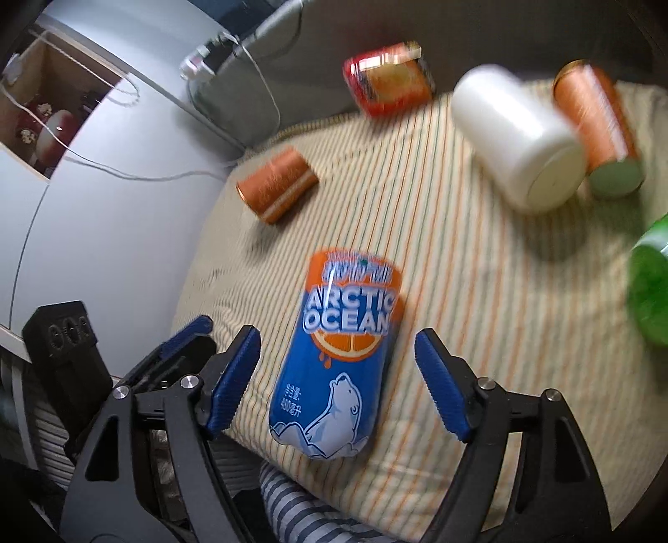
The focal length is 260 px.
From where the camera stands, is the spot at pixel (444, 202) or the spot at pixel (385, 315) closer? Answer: the spot at pixel (385, 315)
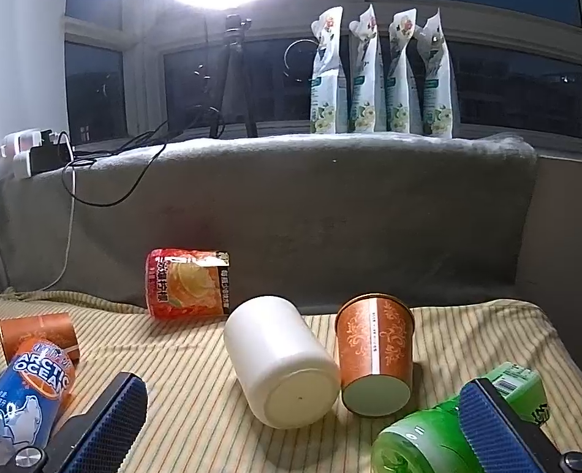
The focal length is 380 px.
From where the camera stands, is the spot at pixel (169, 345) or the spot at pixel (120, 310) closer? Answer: the spot at pixel (169, 345)
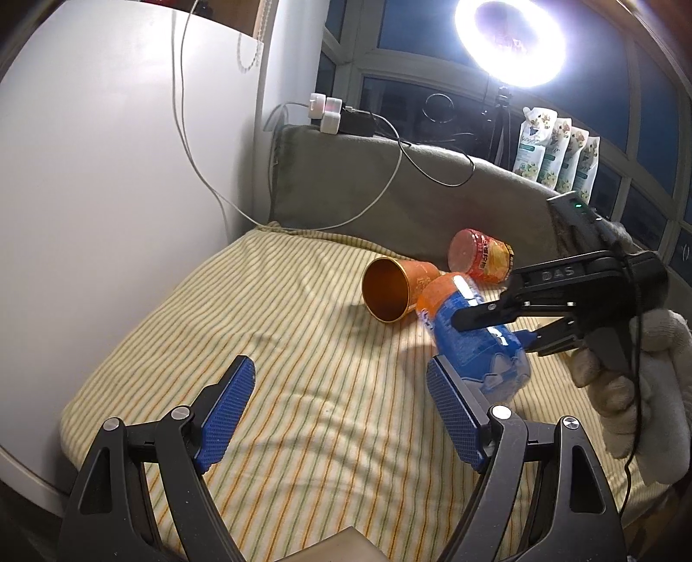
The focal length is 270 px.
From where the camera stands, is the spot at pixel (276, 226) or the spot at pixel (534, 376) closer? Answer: the spot at pixel (534, 376)
